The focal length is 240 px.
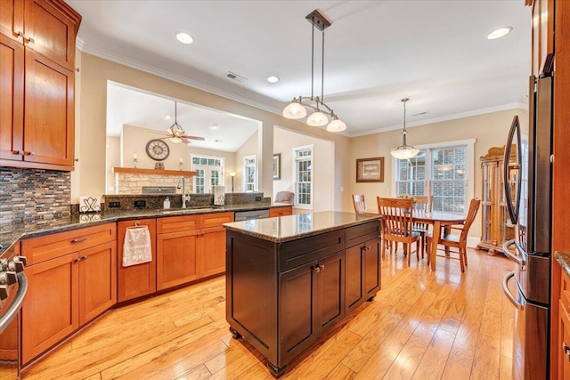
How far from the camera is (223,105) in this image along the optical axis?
3609mm

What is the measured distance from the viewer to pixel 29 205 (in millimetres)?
1994

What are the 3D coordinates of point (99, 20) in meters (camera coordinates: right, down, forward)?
(-1.71, -1.56, 2.16)

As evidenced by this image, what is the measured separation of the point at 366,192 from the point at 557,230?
5225 mm

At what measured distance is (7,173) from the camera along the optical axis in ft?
6.13

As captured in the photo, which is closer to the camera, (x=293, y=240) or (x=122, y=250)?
(x=293, y=240)

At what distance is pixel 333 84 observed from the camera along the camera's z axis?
3.47 m

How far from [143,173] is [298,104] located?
590 cm

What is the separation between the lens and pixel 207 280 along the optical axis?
2906 mm

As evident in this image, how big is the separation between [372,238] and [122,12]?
307 centimetres

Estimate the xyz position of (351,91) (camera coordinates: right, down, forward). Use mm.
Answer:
(1047, -1560, 3711)

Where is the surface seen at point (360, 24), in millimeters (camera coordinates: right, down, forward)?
(714, -1571, 2230)

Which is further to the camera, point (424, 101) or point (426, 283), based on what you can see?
point (424, 101)

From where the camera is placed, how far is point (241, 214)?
10.3 feet

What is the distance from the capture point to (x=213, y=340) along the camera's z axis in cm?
182

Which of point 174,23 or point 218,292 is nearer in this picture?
point 174,23

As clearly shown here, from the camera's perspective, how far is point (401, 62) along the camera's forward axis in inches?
114

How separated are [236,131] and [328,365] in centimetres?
750

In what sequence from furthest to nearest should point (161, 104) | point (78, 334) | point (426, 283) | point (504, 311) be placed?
point (161, 104), point (426, 283), point (504, 311), point (78, 334)

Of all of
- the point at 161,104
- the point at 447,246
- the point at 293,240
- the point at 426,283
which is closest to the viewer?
the point at 293,240

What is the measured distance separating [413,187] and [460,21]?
3.83 meters

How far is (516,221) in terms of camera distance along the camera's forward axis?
1.46 meters

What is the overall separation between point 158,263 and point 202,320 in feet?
2.59
